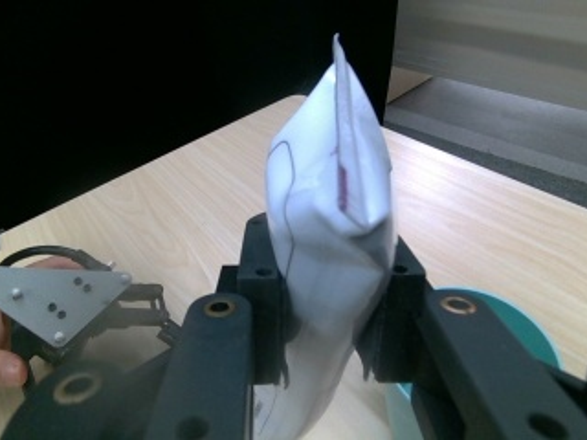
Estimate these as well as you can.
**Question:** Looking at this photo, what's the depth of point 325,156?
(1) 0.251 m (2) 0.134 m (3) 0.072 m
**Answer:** 3

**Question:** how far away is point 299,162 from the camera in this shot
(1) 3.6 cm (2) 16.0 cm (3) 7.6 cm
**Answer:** 3

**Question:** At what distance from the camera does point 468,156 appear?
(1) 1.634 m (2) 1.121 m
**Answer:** 1

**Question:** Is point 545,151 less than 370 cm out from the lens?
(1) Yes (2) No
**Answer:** 1

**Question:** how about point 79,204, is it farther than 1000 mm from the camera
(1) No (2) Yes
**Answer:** 1

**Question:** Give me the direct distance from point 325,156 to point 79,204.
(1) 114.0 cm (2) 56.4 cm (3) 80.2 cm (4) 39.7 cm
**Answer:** 2

